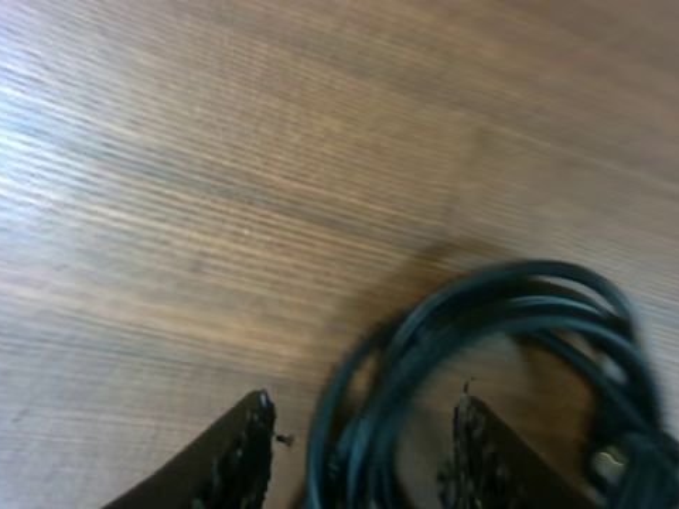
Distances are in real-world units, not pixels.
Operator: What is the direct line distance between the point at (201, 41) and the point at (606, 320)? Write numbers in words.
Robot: One hundred seventy-three millimetres.
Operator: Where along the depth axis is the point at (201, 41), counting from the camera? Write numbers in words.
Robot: One hundred forty-four millimetres.
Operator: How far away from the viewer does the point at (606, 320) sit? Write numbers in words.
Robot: One hundred seventy millimetres.
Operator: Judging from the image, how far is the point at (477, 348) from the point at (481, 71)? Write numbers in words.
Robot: One hundred one millimetres.
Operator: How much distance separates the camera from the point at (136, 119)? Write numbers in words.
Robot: One hundred forty-one millimetres.
